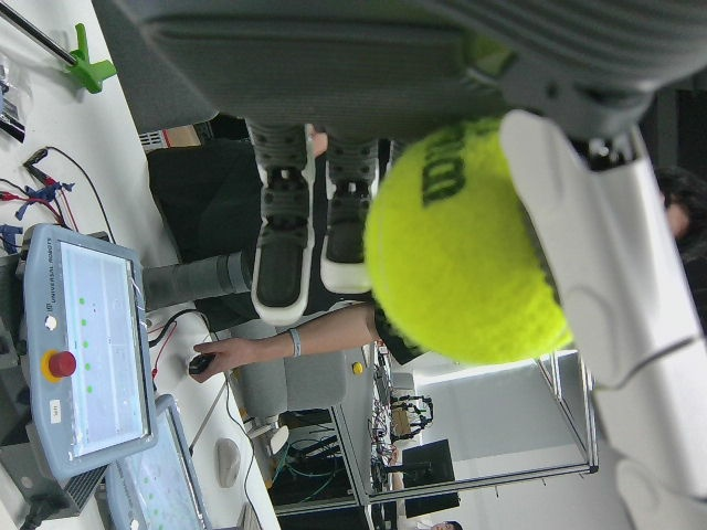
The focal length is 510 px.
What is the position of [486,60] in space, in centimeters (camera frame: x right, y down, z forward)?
(2.0, -3.1, 7.7)

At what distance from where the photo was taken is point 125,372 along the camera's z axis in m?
0.636

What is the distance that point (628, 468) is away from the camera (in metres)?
0.081

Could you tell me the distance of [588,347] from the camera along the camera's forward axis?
0.080 meters

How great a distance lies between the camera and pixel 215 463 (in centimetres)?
103.0

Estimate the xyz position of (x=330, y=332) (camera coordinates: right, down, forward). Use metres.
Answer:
(-0.052, 0.151, 1.096)

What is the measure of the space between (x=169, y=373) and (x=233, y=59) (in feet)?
3.074

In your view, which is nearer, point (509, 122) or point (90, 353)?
point (509, 122)

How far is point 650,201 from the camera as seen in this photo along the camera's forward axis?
0.073 meters

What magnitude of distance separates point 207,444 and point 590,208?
3.467 feet

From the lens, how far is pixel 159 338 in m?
0.883

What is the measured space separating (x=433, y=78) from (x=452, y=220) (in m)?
0.029

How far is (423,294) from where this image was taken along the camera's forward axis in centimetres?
11.1

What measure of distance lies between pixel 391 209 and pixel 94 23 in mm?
1023

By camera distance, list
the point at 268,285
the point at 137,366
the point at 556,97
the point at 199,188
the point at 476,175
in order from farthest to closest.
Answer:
1. the point at 199,188
2. the point at 137,366
3. the point at 268,285
4. the point at 476,175
5. the point at 556,97

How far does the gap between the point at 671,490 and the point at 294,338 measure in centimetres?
101.8

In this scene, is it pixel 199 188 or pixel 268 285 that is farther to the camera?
pixel 199 188

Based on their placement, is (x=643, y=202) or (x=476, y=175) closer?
(x=643, y=202)

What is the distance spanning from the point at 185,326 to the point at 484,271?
988 millimetres

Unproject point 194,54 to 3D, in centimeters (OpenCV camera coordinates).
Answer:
(-2.5, -3.3, 8.1)

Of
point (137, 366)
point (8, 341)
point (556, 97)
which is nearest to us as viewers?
point (556, 97)

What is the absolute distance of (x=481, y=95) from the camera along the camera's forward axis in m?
0.091

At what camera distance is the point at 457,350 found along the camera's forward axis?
118 mm
